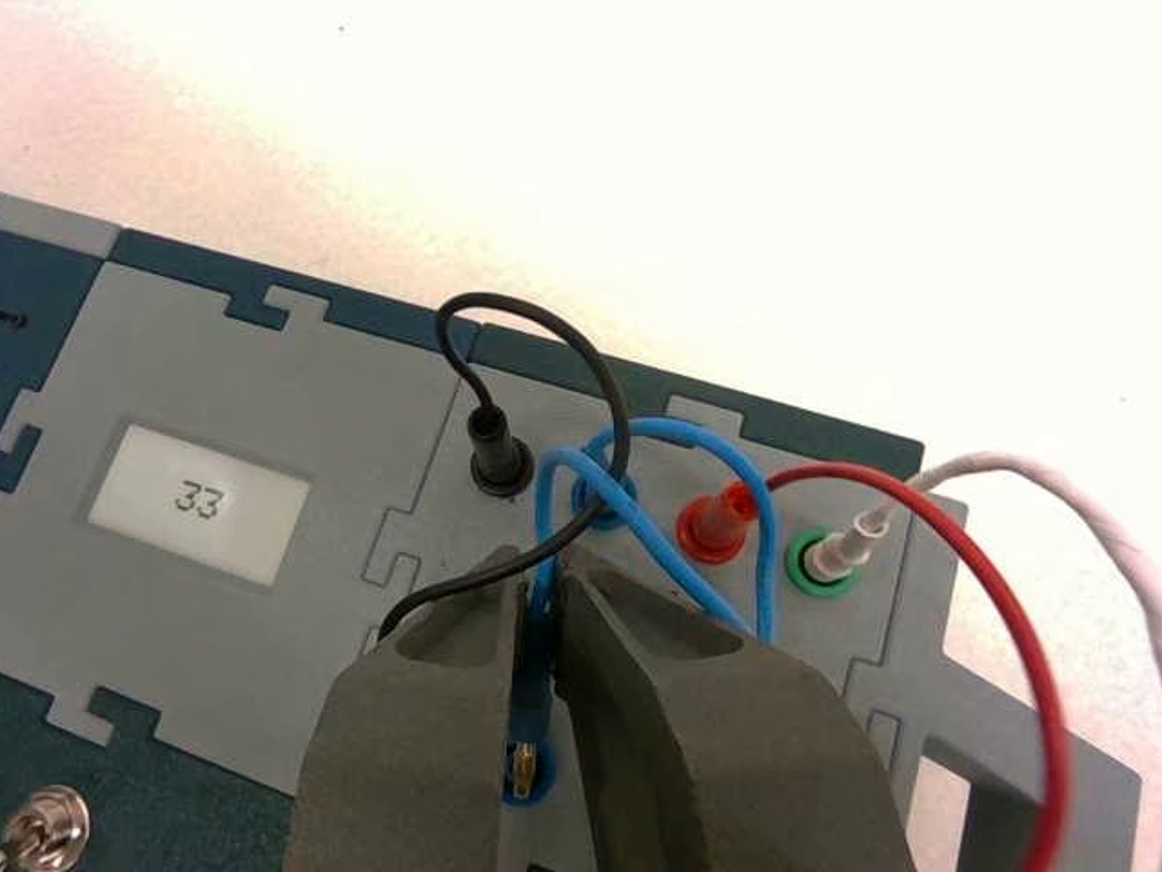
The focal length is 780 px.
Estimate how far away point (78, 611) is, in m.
0.175
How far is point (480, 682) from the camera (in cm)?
8.2
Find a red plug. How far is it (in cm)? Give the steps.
Location: (719, 516)
Edge pixels: (705, 494), (731, 558)
Size in the image = √((731 - 705)² + (558 - 494)²) = 69 px
Actual size ≈ 1.4 cm
Depth = focal length · actual size / size in the image = 780 · 1.4 / 69 = 15.8 cm
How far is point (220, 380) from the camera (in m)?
0.187
